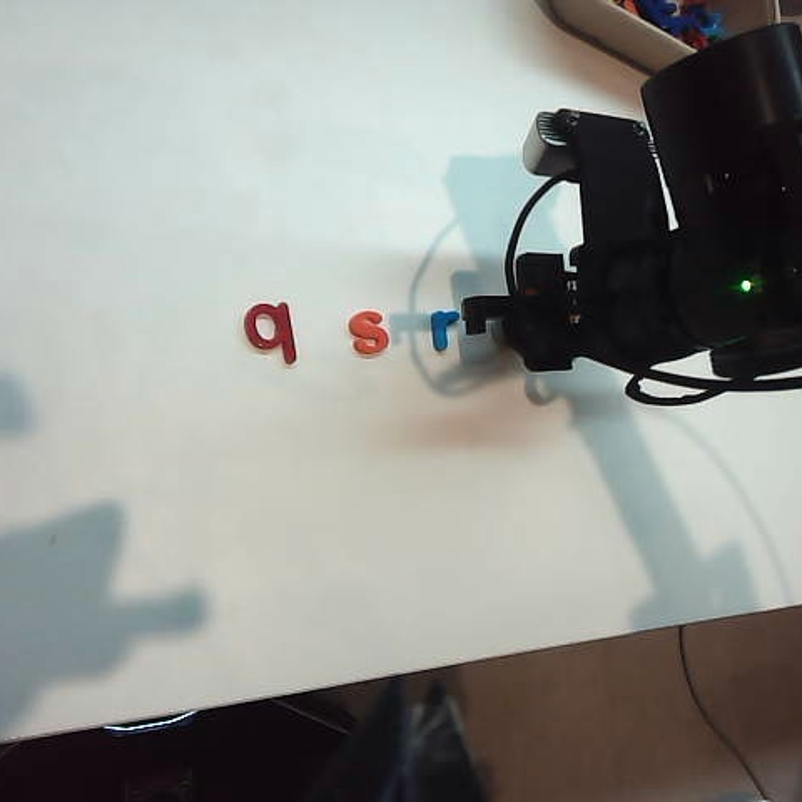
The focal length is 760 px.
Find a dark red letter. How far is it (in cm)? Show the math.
Pixel: (278, 313)
Opposite edges: (247, 337), (292, 331)
Apparent size = sqrt((292 - 247)**2 + (337 - 331)**2) = 45 px
Actual size ~ 2.3 cm
Depth = focal length * actual size / apparent size = 760 * 2.3 / 45 = 38.8 cm
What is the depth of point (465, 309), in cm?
35.2
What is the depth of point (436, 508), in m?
0.429
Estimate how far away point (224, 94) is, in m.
0.405
